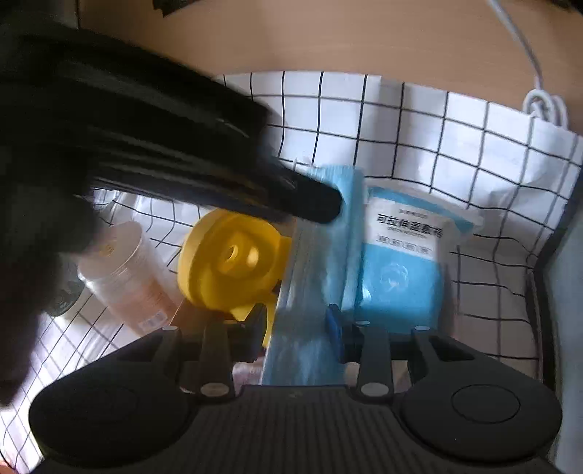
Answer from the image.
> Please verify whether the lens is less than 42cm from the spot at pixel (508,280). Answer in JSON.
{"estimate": true}
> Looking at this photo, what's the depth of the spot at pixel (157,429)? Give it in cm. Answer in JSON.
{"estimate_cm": 3.9}
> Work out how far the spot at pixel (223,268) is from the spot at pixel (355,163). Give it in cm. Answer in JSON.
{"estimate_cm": 18.6}
